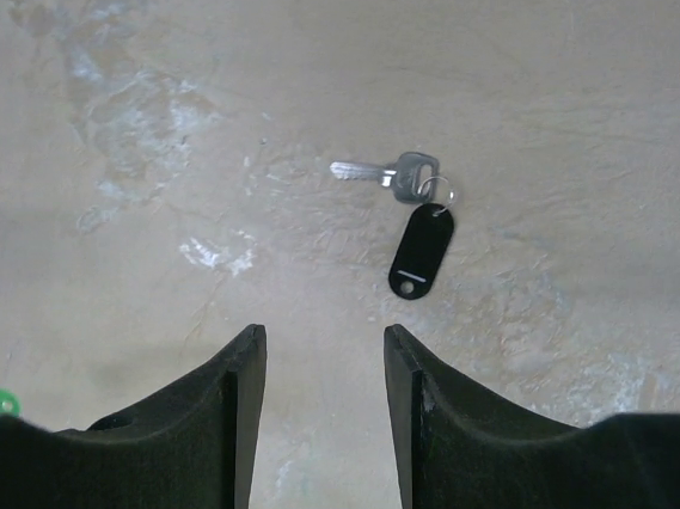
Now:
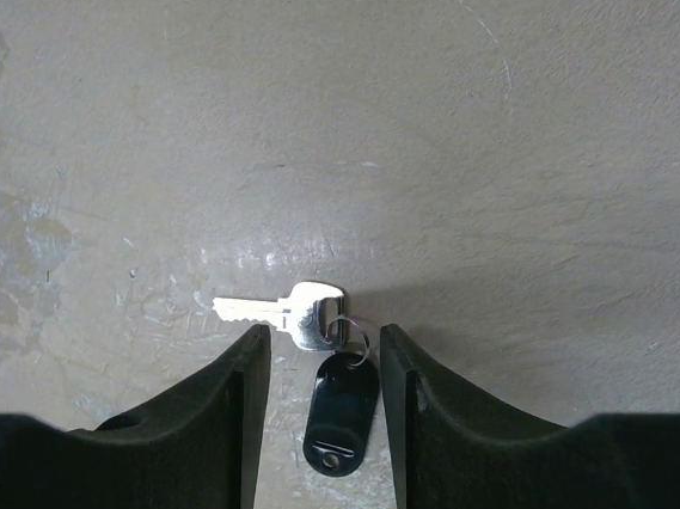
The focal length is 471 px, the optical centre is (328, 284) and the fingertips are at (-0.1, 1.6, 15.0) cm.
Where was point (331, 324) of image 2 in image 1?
[425, 182]
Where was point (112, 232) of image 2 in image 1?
[253, 107]
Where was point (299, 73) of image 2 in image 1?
[428, 6]
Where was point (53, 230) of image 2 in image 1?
[197, 103]
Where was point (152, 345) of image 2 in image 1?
[269, 199]
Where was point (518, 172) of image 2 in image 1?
[569, 87]
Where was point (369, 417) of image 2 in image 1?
[442, 253]
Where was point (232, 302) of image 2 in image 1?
[346, 166]
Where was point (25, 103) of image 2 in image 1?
[196, 2]
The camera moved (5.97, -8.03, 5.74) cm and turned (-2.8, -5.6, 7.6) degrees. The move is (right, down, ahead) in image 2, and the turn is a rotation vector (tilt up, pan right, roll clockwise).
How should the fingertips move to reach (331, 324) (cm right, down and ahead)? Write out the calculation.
In image 1: (425, 182)
Lens distortion: small
With the camera's turn undone = (425, 182) rotated by (2.8, 5.6, -7.6) degrees = (459, 139)
Parallax in y = 139 − 324 = -185 px
Pixels from centre = 139 − 284 = -145 px
Depth = (focal length × move down − pixels from centre × move ahead) ÷ parallax = (471 × (-8.03) − (-145) × 5.74) ÷ (-185) = (-3782.13 − (-832.3)) ÷ (-185) = -2949.83 ÷ (-185) = 15.9 cm
Right of the camera = (x − centre x) × depth ÷ focal length = (331 − 328) × 15.9 ÷ 471 = 0.1 cm
Down from the camera = (y − centre y) × depth ÷ focal length = (324 − 284) × 15.9 ÷ 471 = 1.4 cm
From the fingertips = (right, down, depth) − fingertips = (0.1, 1.4, 15.9) − (-0.1, 1.6, 15.0) = (0.2, -0.2, 0.9) cm
Between the fingers? maybe
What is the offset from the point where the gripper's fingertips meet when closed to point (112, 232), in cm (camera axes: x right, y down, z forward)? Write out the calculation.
In image 1: (253, 107)
Lens distortion: small
With the camera's turn undone = (253, 107) rotated by (2.8, 5.6, -7.6) degrees = (274, 91)
Parallax in x = 274 − 112 = 162 px
Pixels from centre = 274 − 328 = -54 px
Depth = (focal length × move right − pixels from centre × move ahead) ÷ parallax = (471 × 5.97 − (-54) × 5.74) ÷ 162 = (2811.87 − (-309.96)) ÷ 162 = 3121.83 ÷ 162 = 19.3 cm
Right of the camera = (x − centre x) × depth ÷ focal length = (112 − 328) × 19.3 ÷ 471 = -8.9 cm
Down from the camera = (y − centre y) × depth ÷ focal length = (232 − 284) × 19.3 ÷ 471 = -2.1 cm
From the fingertips = (right, down, depth) − fingertips = (-8.9, -2.1, 19.3) − (-0.1, 1.6, 15.0) = (-8.8, -3.7, 4.3) cm
Between the fingers? no
